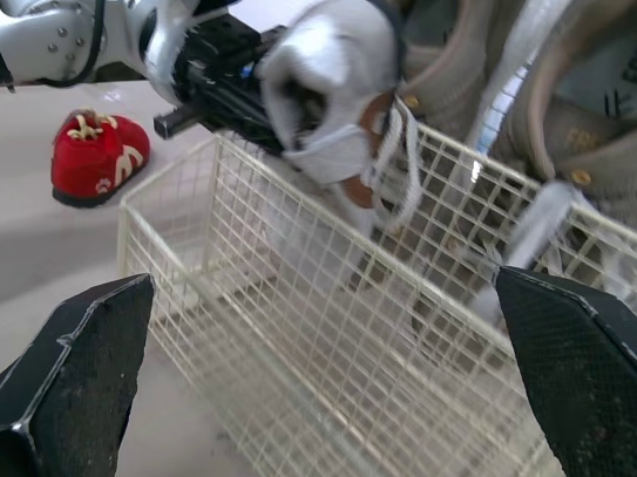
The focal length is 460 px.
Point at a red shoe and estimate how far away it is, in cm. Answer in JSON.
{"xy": [101, 151], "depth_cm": 41.1}
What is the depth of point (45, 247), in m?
0.360
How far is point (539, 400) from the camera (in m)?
0.085
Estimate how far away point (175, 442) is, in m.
0.252
